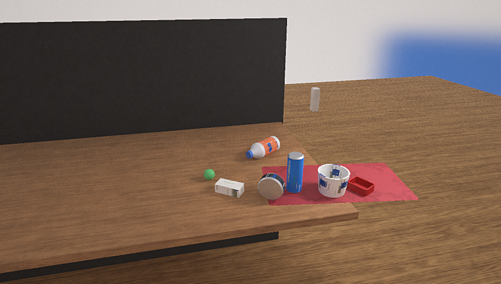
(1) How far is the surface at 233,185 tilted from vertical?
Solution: Roughly 88 deg.
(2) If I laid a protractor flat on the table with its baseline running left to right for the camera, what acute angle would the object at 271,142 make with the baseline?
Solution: Roughly 45 deg.
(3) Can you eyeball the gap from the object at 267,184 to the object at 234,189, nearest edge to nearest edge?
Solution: Roughly 5.5 centimeters.
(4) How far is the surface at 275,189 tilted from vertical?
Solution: Roughly 0 deg.
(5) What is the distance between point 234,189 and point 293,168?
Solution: Roughly 20.3 centimeters.
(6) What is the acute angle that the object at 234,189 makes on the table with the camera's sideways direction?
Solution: Roughly 24 deg.
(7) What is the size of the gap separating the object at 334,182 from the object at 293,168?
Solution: Roughly 5.0 centimeters.
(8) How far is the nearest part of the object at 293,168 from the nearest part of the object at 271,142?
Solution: Roughly 20.7 centimeters.
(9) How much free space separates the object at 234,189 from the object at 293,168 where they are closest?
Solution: Roughly 14.2 centimeters.
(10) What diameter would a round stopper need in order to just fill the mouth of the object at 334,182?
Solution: Roughly 9.5 centimeters.
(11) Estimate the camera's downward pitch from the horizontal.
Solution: Roughly 24 deg.
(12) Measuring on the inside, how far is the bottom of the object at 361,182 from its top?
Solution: Roughly 2.2 centimeters.
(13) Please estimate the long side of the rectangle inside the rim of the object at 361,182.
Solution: Roughly 6.7 centimeters.
